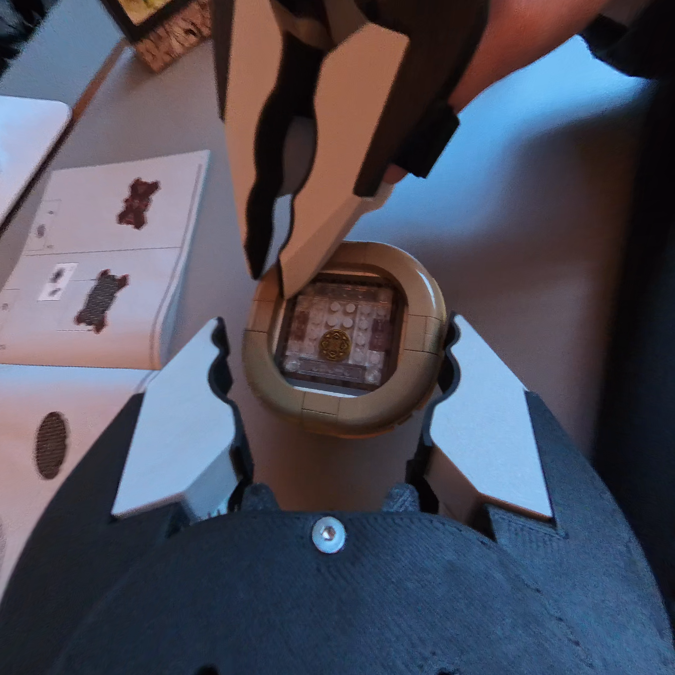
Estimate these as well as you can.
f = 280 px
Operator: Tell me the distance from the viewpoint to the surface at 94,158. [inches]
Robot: 11.0 in.
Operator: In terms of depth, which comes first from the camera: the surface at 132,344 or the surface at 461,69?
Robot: Pretty sure it's the surface at 461,69.
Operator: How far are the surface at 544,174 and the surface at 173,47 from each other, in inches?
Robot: They're about 14.8 in apart.
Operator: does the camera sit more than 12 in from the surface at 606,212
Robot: No
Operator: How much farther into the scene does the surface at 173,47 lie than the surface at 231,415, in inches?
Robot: My estimate is 8.4 in.
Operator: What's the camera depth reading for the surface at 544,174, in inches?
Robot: The camera is 7.4 in from the surface at 544,174.
